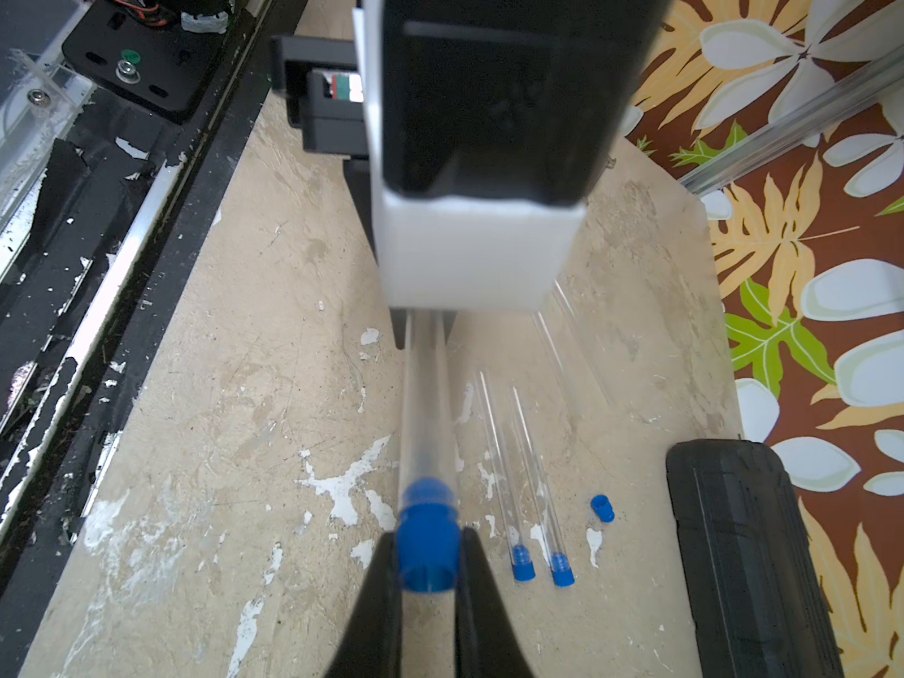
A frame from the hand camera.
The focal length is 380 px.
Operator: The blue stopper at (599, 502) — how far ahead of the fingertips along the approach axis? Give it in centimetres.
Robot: Roughly 19.8 centimetres
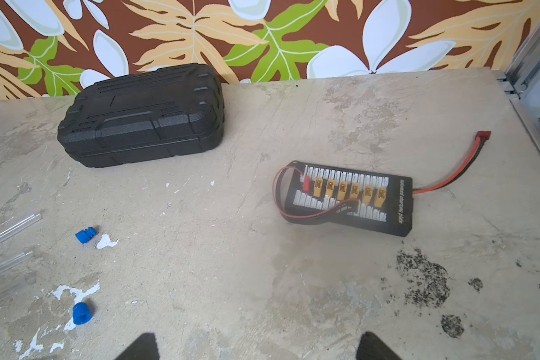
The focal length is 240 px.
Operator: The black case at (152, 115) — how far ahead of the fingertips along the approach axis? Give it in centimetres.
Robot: Roughly 29.6 centimetres
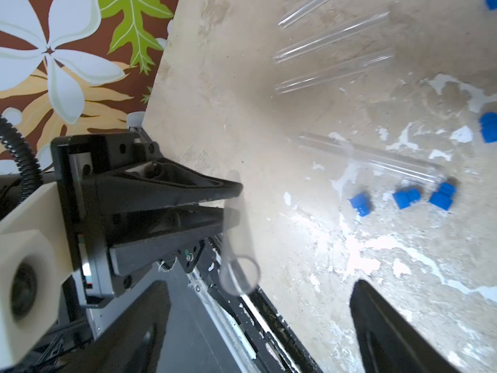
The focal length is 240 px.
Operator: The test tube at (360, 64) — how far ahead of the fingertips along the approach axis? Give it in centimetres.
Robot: Roughly 22.2 centimetres
